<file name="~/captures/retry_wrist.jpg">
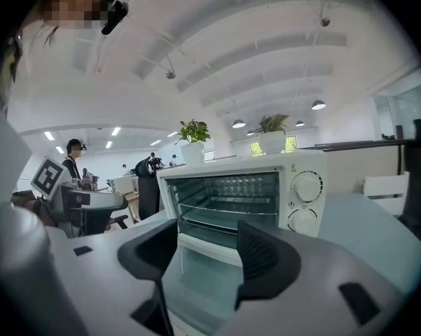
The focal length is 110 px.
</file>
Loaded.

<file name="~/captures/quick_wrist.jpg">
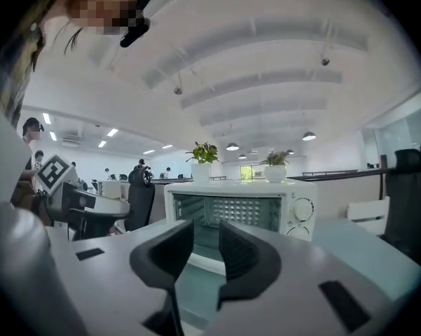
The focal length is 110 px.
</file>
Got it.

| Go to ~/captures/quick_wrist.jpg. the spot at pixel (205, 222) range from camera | 0.50 metres |
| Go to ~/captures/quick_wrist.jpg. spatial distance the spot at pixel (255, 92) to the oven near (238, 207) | 3.65 metres |
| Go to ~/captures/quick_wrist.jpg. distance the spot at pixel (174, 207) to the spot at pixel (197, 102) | 3.78 metres |
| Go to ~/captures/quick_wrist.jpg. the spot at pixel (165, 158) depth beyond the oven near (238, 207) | 4.50 metres |
